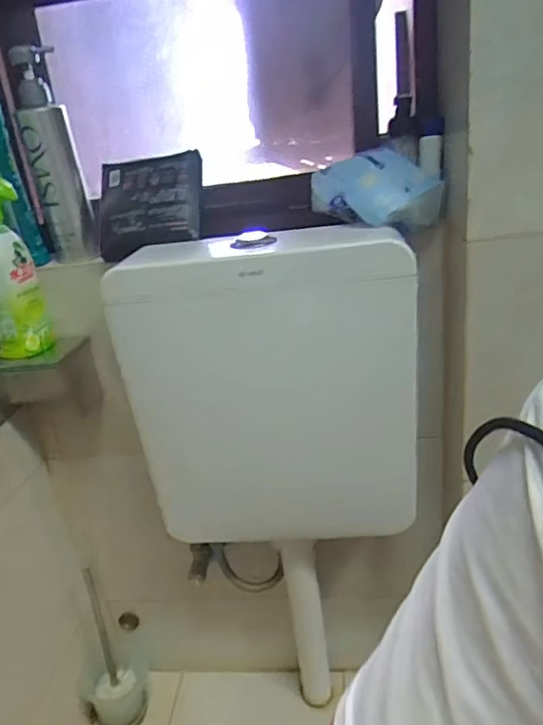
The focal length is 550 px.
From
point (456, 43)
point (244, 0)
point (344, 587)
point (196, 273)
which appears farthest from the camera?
point (344, 587)

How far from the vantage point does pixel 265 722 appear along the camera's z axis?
3.048 feet

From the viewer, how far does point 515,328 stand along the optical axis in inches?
23.99

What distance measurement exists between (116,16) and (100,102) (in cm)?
19.4

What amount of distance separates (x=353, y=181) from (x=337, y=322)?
171 mm

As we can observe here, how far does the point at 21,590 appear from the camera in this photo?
0.774 meters

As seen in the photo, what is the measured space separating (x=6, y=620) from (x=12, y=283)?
46.1 cm

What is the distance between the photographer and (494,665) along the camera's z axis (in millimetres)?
204

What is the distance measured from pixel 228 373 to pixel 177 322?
9.2cm

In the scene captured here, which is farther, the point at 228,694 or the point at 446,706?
the point at 228,694

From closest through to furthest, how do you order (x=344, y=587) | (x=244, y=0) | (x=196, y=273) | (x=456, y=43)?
(x=196, y=273)
(x=456, y=43)
(x=244, y=0)
(x=344, y=587)

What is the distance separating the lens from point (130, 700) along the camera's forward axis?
94.6cm

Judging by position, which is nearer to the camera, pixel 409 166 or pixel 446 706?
pixel 446 706

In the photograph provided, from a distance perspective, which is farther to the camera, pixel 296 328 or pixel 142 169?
pixel 142 169

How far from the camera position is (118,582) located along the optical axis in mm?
962

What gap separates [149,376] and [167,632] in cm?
55.8

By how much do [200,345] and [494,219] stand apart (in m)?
0.354

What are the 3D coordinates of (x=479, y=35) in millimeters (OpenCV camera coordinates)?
(193, -303, 515)

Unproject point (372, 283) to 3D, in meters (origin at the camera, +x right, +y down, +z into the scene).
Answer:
(0.109, -0.085, 0.598)

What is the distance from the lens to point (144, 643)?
3.271ft

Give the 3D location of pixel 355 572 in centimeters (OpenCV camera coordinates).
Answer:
(14.0, 35.1, 91.7)

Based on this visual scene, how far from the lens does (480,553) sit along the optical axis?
214 mm

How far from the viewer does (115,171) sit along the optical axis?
743 millimetres
